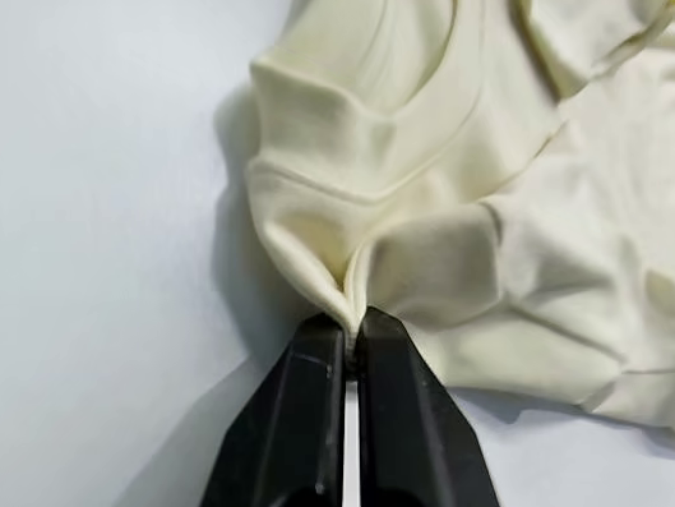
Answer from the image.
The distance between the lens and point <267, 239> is 82 mm.
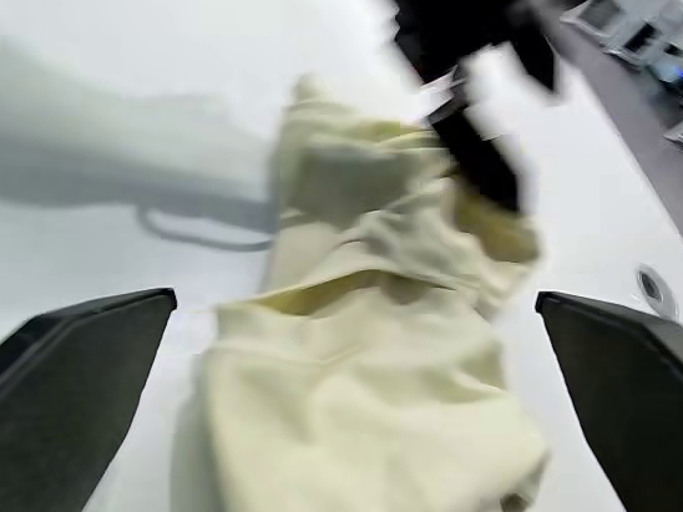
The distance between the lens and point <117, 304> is 79 mm.
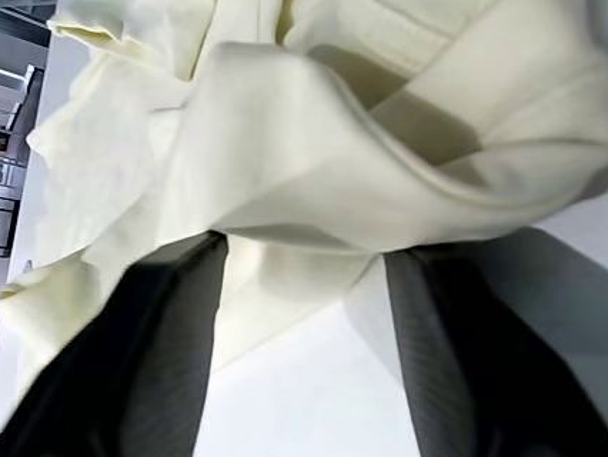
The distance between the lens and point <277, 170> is 99 mm.
